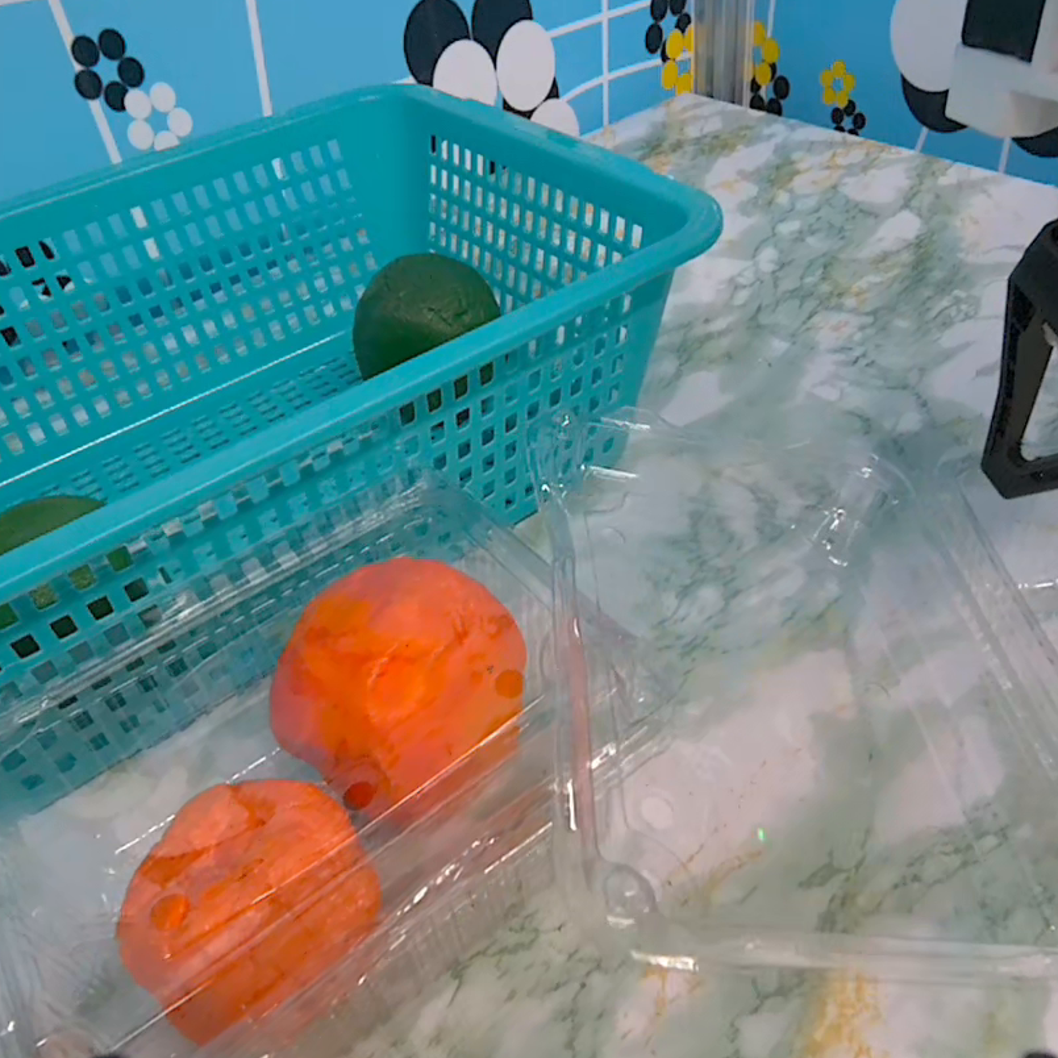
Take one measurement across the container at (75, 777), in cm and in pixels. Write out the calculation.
True span ~ 13.1 cm
Edge pixels: (164, 609), (387, 994)
Span in pixels = sqrt((387 - 164)**2 + (994 - 609)**2) = 445 px
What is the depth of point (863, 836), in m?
0.272
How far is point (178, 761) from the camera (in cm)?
31.5
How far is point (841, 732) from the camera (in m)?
0.299
